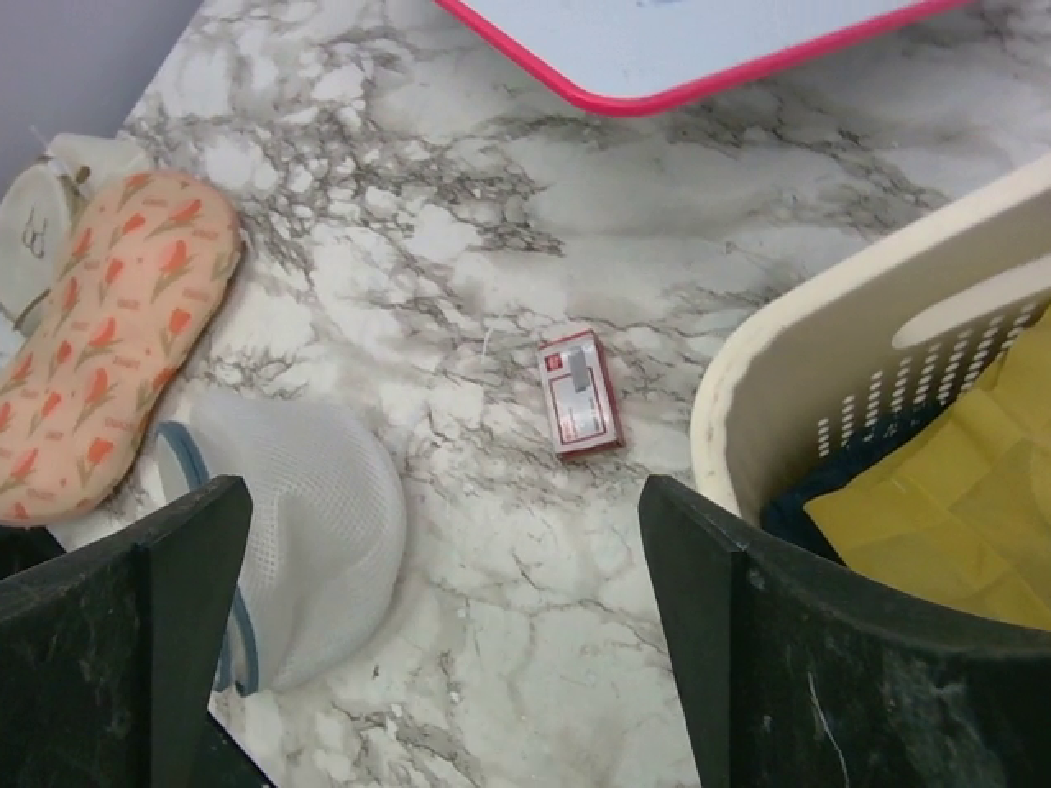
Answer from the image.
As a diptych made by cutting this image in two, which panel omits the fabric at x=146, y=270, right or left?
right
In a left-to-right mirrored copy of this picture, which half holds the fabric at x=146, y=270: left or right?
right
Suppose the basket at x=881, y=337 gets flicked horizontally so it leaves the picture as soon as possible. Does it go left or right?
right
